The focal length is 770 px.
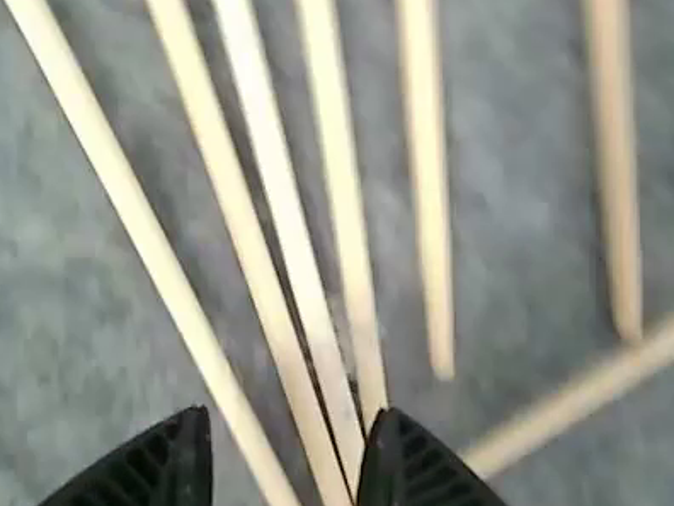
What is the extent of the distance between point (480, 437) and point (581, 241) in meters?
0.046

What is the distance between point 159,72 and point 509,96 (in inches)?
2.56

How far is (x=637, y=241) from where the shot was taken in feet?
0.536

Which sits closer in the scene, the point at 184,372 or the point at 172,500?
the point at 172,500

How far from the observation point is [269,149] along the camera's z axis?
5.53 inches

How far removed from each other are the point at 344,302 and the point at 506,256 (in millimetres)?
34

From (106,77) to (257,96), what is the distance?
2.6 cm

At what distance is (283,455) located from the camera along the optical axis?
0.158 meters

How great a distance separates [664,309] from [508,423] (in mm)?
40

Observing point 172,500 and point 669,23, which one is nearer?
point 172,500

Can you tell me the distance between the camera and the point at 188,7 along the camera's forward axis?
0.440 feet

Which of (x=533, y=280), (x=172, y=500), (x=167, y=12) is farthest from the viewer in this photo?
(x=533, y=280)

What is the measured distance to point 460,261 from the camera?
15.6 centimetres

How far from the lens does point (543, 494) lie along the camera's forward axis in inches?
6.84

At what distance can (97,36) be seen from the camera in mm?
132

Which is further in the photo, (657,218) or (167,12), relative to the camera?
(657,218)

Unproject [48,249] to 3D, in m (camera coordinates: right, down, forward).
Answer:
(-0.053, -0.001, 0.138)

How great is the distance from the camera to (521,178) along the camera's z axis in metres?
0.154

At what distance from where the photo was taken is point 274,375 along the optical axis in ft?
0.501

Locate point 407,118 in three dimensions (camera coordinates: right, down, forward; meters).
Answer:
(0.013, -0.025, 0.147)

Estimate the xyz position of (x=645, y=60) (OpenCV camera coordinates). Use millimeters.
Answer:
(58, -36, 154)

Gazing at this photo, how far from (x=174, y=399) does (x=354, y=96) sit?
0.224 ft

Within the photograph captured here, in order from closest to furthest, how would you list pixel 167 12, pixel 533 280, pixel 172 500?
pixel 172 500
pixel 167 12
pixel 533 280
